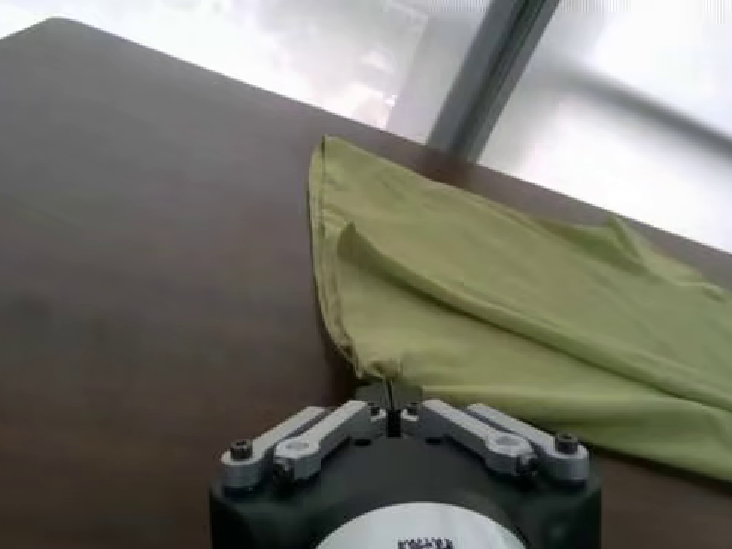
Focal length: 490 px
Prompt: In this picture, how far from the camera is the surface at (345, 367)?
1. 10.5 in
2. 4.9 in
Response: 1

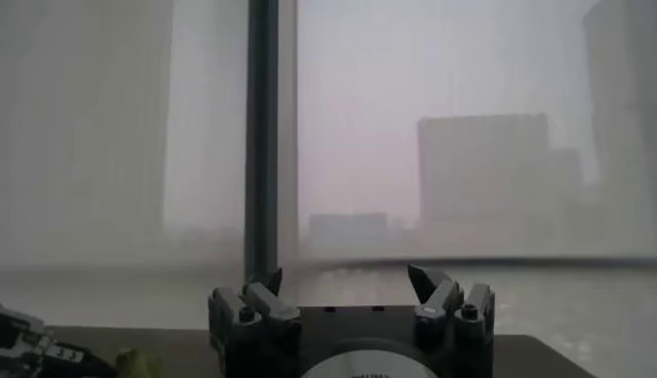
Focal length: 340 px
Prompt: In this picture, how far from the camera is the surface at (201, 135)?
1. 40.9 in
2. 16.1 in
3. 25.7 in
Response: 1

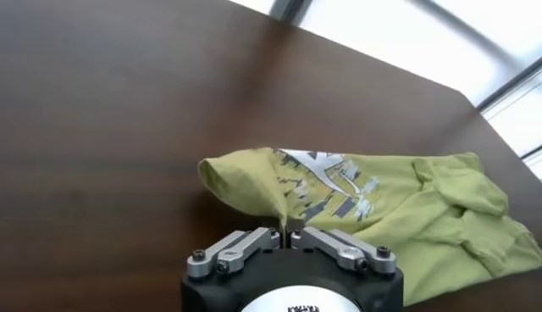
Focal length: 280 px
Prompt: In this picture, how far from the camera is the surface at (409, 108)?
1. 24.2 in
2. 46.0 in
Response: 1

